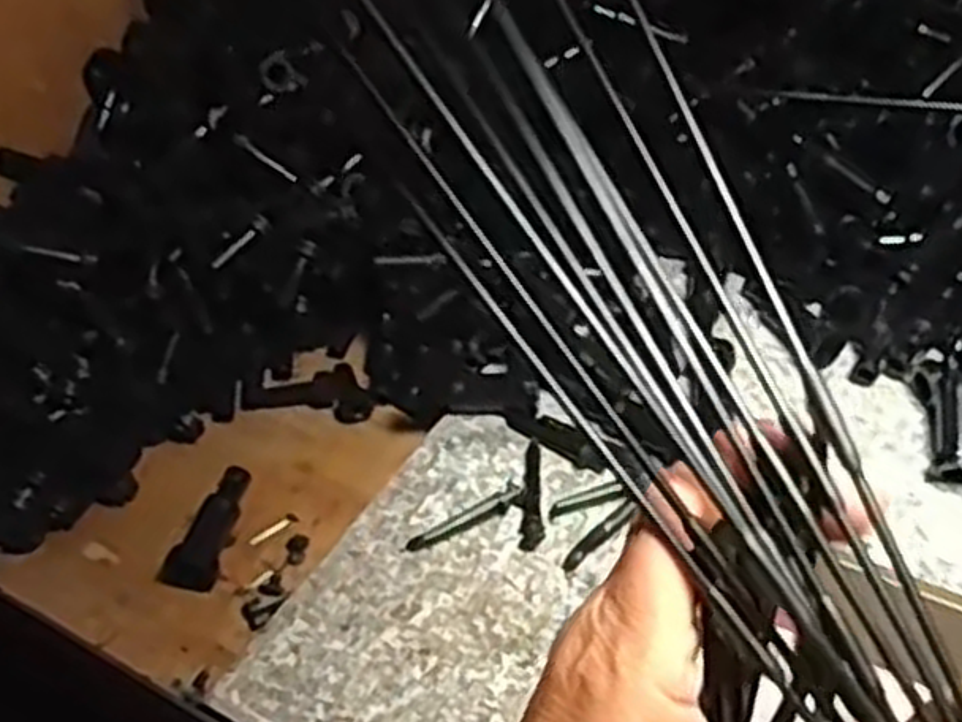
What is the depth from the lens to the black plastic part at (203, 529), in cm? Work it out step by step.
Opposite edges: (241, 467), (180, 590)
True size parallel to the image plane ≈ 6.6 cm
Apparent size = √((241 − 180)² + (590 − 467)²) = 137 px
Focal length ≈ 1140 px
Depth = focal length × true size / apparent size = 1140 × 6.6 / 137 = 54.9 cm
